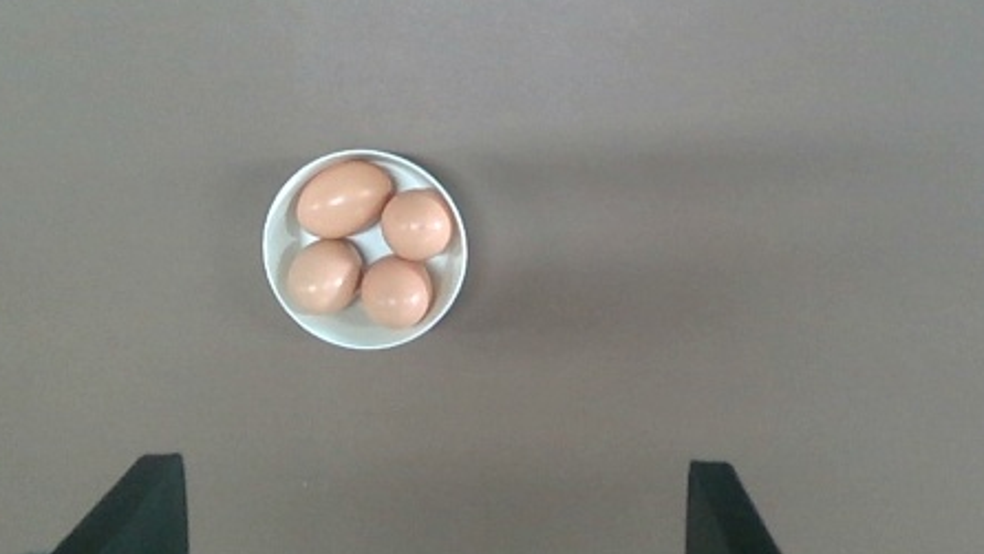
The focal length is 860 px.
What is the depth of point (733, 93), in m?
0.523
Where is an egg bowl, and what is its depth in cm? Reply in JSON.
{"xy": [347, 329], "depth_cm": 51.1}
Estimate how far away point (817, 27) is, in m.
0.517
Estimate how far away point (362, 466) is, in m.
0.562
